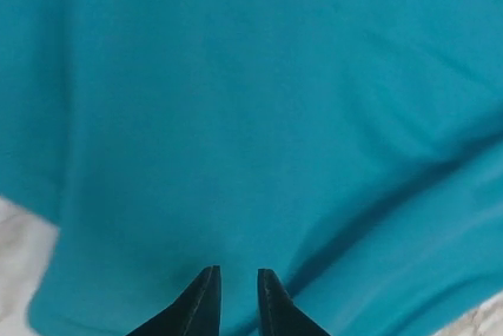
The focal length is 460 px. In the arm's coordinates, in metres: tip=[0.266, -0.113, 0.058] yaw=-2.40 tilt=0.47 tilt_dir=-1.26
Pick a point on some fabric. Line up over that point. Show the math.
Fabric: pixel (382, 117)
Spot straight below the gripper: (220, 219)
Offset right in the image ≈ 0.067 m
Offset up in the image ≈ 0.039 m
Image right, in the arm's axes = (cos(yaw), sin(yaw)) = (cos(-2.40), sin(-2.40)) = (-0.737, -0.675)
Image up, in the arm's axes = (-sin(yaw), cos(yaw)) = (0.675, -0.737)
Move = offset right * image right + offset up * image up = 0.067 * (-0.737, -0.675) + 0.039 * (0.675, -0.737) = (-0.023, -0.074) m
New position = tip + move = (0.266, -0.113) + (-0.023, -0.074) = (0.243, -0.187) m
Distance to move = sqrt((-0.023)^2 + (-0.074)^2) = 0.077 m
Lined up before the move (within 0.02 m)? 0.077 >= 0.02, so no
